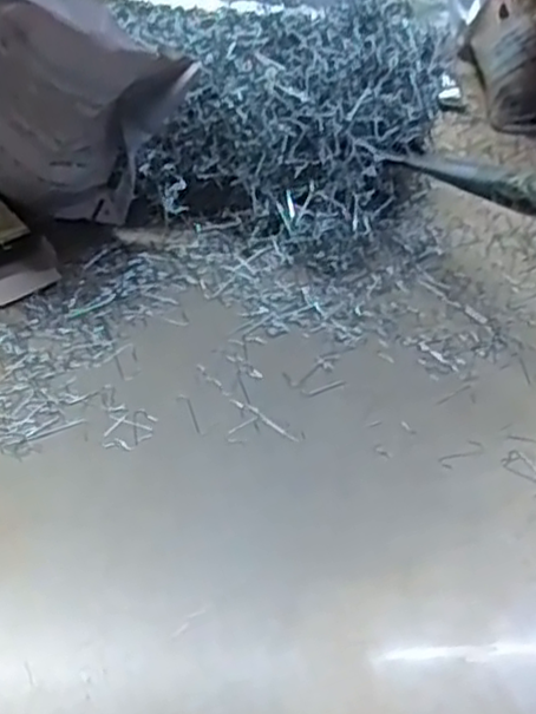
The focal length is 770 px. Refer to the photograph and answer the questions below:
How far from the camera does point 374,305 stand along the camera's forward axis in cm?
63.1

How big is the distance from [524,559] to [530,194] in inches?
9.55

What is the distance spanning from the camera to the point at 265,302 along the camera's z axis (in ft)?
2.01

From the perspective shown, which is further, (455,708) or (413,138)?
(413,138)

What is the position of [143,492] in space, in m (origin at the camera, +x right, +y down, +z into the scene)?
(-0.077, 0.083, 0.464)

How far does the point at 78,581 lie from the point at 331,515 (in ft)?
0.54

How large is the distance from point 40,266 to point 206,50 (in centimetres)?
19.4

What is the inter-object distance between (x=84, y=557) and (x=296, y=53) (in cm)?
41.5

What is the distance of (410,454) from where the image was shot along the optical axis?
52.8cm

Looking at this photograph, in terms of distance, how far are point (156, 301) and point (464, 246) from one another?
270mm

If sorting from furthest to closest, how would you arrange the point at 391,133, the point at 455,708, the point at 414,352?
the point at 391,133 > the point at 414,352 > the point at 455,708

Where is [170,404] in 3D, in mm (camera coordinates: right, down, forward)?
(-66, 33, 520)

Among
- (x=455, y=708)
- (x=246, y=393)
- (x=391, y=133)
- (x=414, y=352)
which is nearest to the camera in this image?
(x=455, y=708)

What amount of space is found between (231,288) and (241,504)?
0.667ft

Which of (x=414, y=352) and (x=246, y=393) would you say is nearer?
(x=246, y=393)

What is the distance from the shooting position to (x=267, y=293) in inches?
24.38

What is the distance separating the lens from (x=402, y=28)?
663mm

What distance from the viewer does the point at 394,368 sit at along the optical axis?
0.58 m

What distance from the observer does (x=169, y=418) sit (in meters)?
0.51

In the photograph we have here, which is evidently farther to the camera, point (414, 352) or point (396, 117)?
point (396, 117)

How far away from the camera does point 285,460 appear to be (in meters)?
0.50

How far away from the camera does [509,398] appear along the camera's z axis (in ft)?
1.90

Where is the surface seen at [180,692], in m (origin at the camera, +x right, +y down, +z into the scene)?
(-0.045, 0.174, 0.374)
